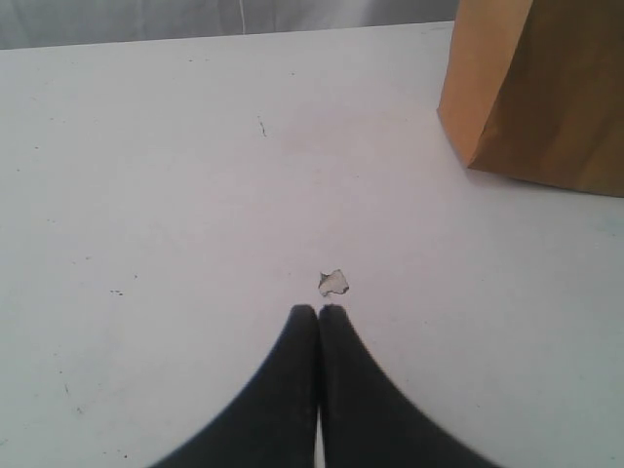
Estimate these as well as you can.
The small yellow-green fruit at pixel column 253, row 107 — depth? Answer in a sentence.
I can't spot any small yellow-green fruit.
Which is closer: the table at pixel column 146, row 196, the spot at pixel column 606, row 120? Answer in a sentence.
The spot at pixel column 606, row 120 is closer to the camera.
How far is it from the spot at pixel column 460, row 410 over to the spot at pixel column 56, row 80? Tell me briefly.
approx 57.0 centimeters
